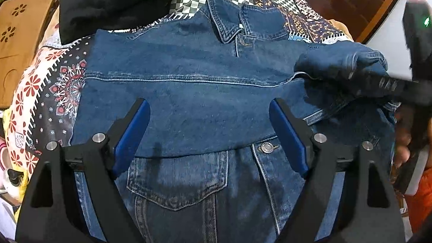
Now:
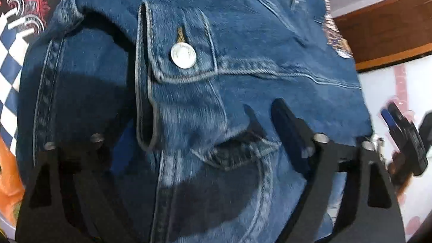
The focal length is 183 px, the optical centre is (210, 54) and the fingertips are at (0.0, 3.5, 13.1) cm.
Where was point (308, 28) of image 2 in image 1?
[267, 54]
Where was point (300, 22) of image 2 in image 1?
[252, 56]
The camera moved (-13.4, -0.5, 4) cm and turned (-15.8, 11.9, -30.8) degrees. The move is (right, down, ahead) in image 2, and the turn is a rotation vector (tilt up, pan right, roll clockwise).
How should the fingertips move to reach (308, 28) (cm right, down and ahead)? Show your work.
Match in image 1: (267, 54)
Lens distortion: too large to triangulate
Depth by eye ≈ 30.7 cm
Right of the camera ≈ 18.5 cm
Down from the camera ≈ -4.9 cm
Offset = (right, down, depth) − fingertips = (18.5, -4.9, 30.7) − (0.0, 3.5, 13.1) = (18.5, -8.4, 17.6) cm
Would the fingertips close on that exact spot? no
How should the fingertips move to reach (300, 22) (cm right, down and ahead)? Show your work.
Match in image 1: (252, 56)
Lens distortion: too large to triangulate
Depth by eye ≈ 28.6 cm
Right of the camera ≈ 15.6 cm
Down from the camera ≈ -5.5 cm
Offset = (right, down, depth) − fingertips = (15.6, -5.5, 28.6) − (0.0, 3.5, 13.1) = (15.6, -9.0, 15.5) cm
Would the fingertips close on that exact spot? no
